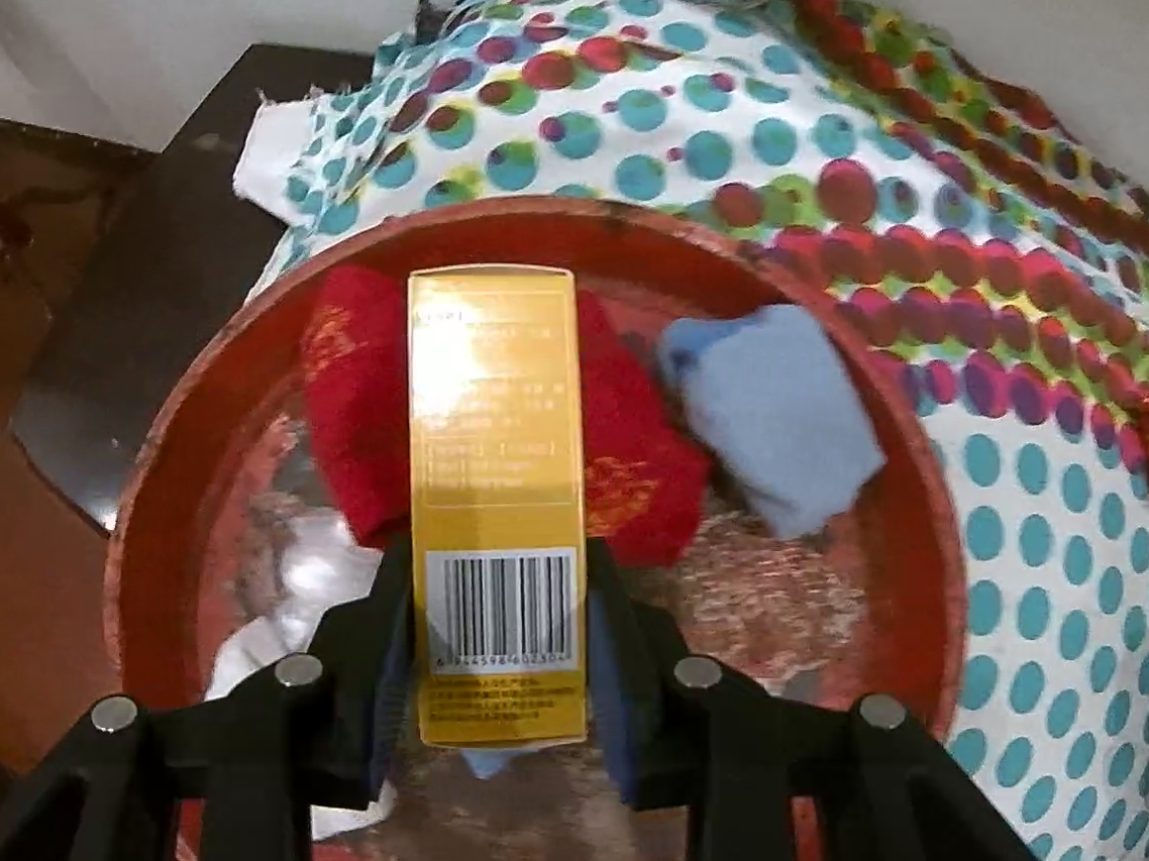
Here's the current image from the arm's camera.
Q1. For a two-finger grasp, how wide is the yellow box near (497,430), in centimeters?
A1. 3.0cm

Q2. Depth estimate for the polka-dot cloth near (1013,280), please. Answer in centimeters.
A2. 23.6cm

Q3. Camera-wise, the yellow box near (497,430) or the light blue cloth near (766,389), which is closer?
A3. The yellow box

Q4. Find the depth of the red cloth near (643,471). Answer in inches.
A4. 7.5in

